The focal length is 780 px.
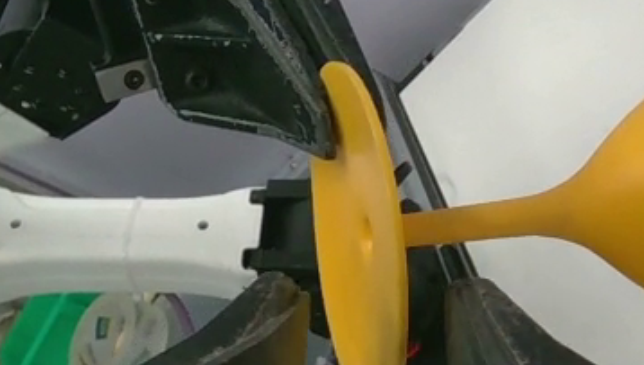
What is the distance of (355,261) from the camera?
0.166 meters

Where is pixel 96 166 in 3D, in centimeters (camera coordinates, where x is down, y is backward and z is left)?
(-1.6, -80.4, 22.5)

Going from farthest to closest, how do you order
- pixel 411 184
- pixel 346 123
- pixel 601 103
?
1. pixel 411 184
2. pixel 601 103
3. pixel 346 123

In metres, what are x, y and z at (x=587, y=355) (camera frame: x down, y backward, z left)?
(0.103, -0.449, -0.159)

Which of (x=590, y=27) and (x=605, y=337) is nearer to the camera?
(x=605, y=337)

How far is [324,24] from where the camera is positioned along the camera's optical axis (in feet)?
0.586

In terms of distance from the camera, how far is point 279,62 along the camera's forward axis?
0.175 meters

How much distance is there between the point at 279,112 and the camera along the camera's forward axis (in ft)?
0.615

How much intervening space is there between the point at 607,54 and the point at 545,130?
69 millimetres

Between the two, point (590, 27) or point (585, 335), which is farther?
point (590, 27)

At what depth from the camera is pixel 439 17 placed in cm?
75.1

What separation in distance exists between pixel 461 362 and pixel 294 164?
697mm

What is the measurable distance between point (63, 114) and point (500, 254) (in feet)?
1.026

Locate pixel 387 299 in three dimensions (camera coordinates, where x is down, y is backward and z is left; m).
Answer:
(0.023, -0.152, -0.013)

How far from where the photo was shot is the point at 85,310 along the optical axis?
37.55 inches

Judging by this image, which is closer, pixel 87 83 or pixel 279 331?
pixel 279 331

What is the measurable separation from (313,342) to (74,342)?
15.06 inches

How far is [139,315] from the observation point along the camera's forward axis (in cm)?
87.7

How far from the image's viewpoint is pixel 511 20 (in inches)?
25.66

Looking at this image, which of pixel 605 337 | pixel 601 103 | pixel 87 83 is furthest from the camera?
pixel 601 103

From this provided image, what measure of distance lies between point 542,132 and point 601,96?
5.2 cm

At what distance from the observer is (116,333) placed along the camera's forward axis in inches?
34.91

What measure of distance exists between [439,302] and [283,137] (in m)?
0.376
